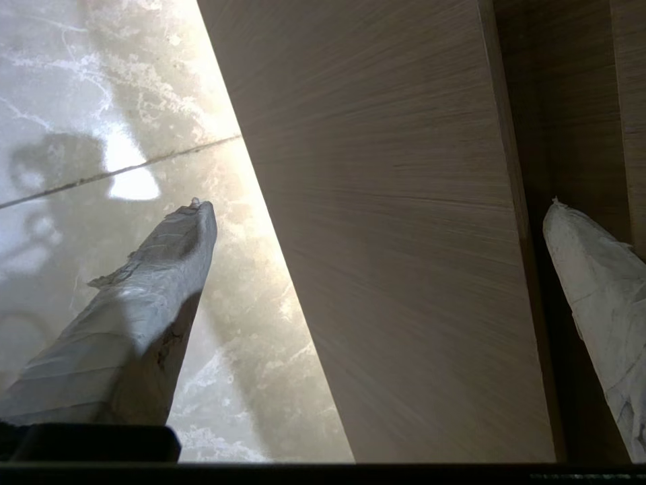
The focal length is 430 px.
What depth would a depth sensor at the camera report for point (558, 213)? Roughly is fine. 4 in
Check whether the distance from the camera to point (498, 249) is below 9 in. yes
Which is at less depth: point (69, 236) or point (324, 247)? point (324, 247)
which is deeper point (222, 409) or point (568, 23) point (222, 409)
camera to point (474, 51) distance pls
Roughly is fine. 4 in
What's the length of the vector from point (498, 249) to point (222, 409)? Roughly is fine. 22 in
